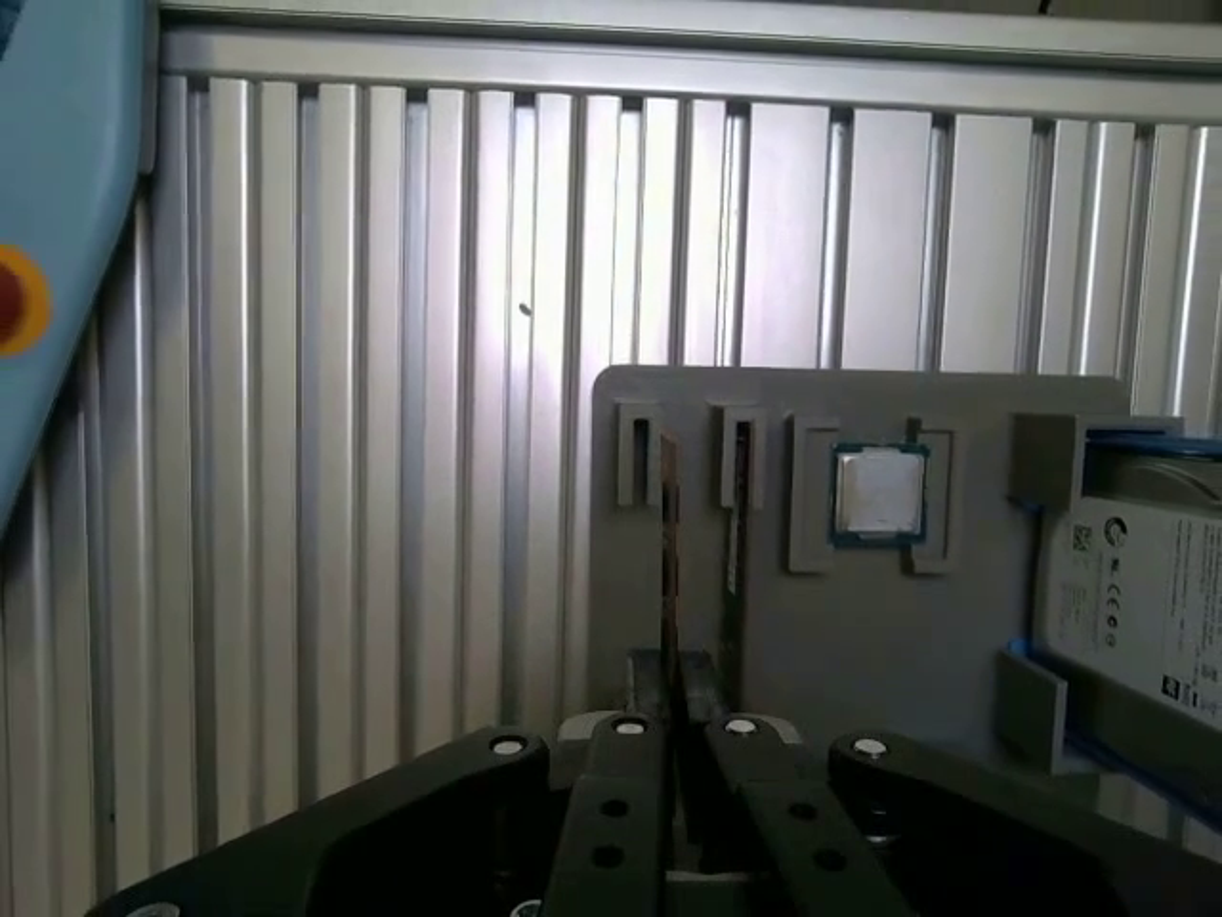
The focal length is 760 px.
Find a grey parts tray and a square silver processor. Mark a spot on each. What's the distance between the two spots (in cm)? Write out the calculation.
Grey parts tray: at (863, 635), depth ~ 29.1 cm
Square silver processor: at (881, 482), depth ~ 27.4 cm
Gap in the image plane ~ 5.9 cm
Depth gap = 29.1 - 27.4 = 1.7 cm
Total distance = sqrt(gap in the image plane**2 + depth gap**2) = sqrt(5.9**2 + 1.7**2) = 6.1 cm
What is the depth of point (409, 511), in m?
0.29
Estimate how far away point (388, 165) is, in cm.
27.8
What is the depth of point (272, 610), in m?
0.29
